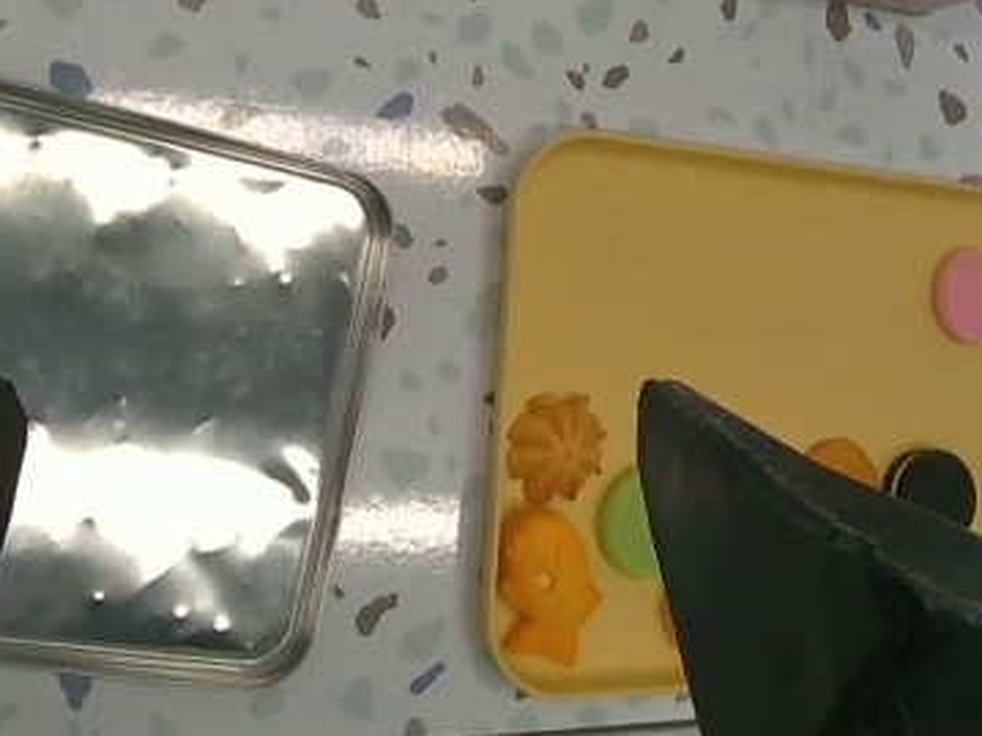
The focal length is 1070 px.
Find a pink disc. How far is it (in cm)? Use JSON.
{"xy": [972, 285], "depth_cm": 49.4}
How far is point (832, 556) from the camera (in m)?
0.086
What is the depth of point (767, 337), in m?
0.459
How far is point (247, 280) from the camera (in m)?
0.383
